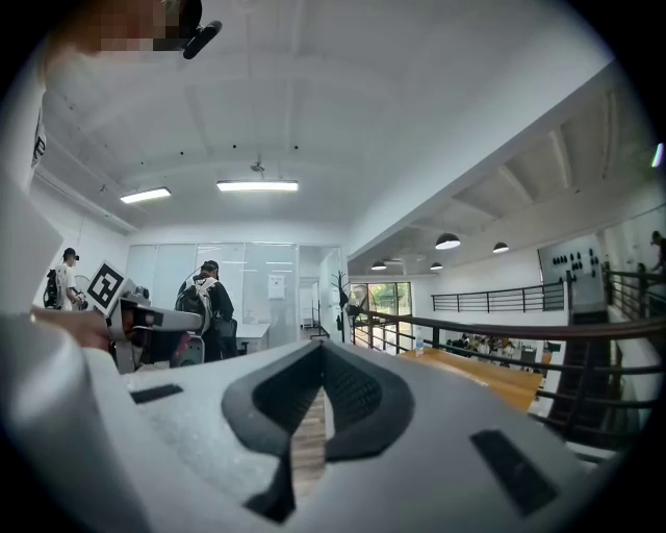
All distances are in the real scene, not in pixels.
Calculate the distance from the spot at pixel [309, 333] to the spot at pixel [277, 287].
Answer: 2486 millimetres.
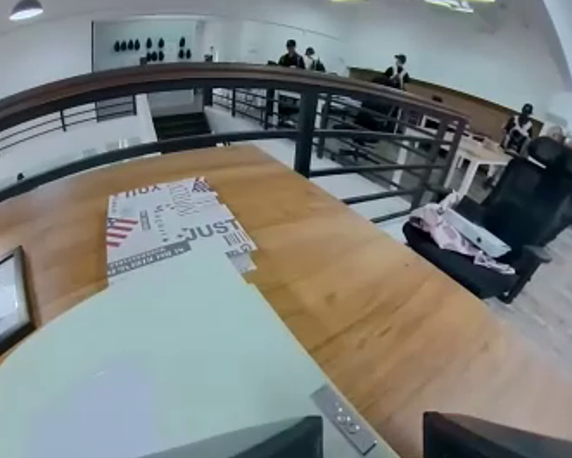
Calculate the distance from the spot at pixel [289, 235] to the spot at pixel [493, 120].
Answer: 5766 millimetres.
